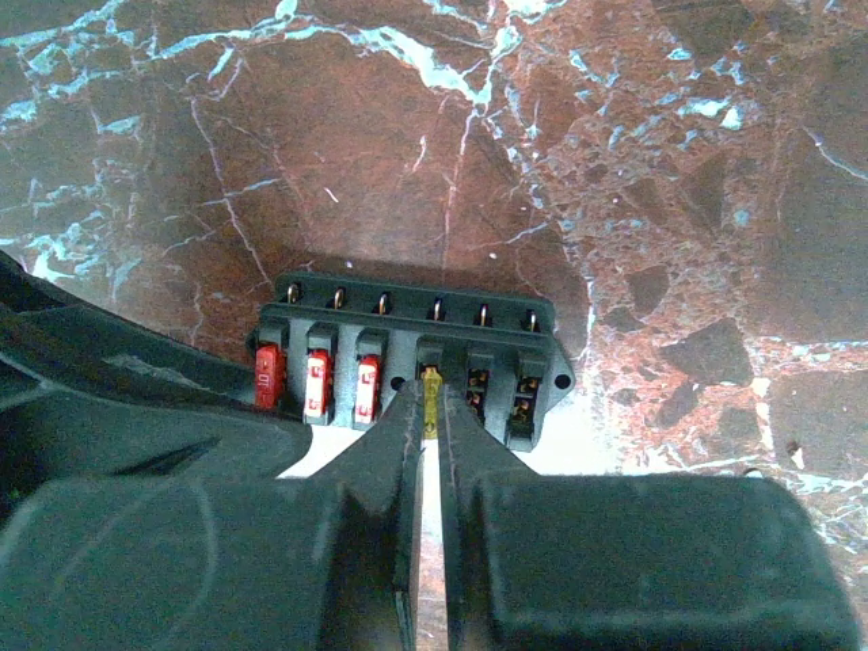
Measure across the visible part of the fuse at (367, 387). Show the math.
True size ≈ 2.1 cm
Opposite edges: (364, 424), (371, 355)
Size in pixels = √((371 − 364)² + (424 − 355)²) = 69 px
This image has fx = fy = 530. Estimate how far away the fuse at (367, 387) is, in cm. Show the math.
Depth = focal length × true size / size in pixels = 530 × 2.1 / 69 = 16.1 cm
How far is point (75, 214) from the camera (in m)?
0.184
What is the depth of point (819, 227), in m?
0.165
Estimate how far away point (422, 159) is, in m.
0.169
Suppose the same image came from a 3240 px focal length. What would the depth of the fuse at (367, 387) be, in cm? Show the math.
Depth = focal length × true size / size in pixels = 3240 × 2.1 / 69 = 98.6 cm
